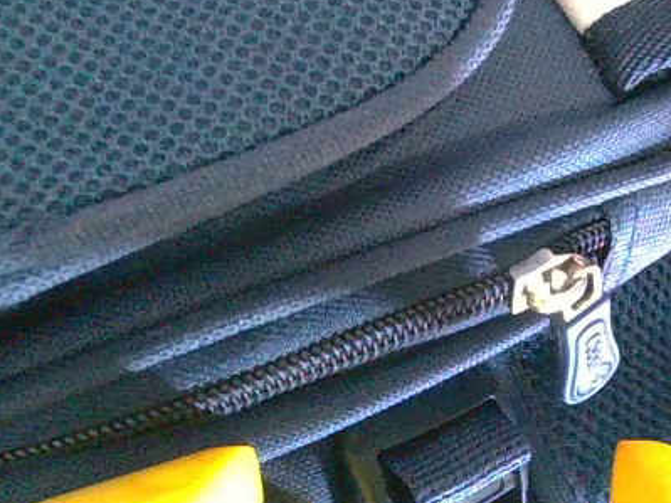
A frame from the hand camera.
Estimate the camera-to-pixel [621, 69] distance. The camera is 0.089 m from pixel [621, 69].
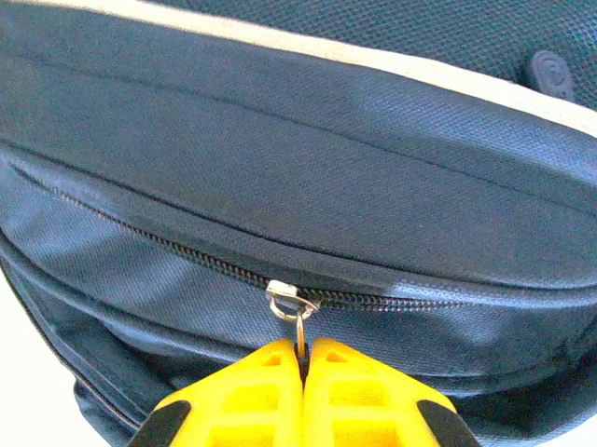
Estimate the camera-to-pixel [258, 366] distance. The camera is 0.077 m from pixel [258, 366].
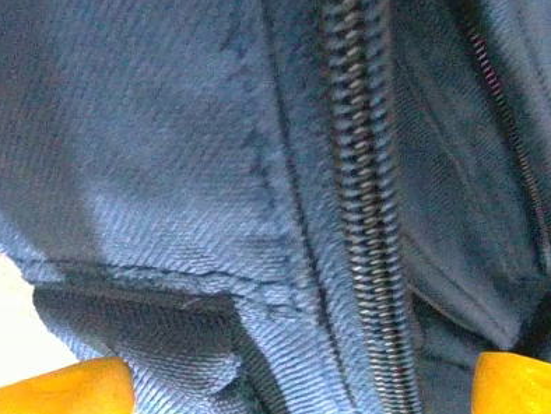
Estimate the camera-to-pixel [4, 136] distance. The camera is 0.084 m from pixel [4, 136].
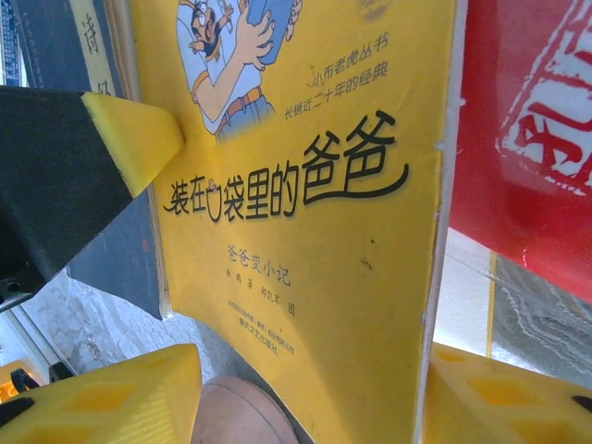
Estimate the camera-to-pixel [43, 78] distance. The camera is 0.224 m from pixel [43, 78].
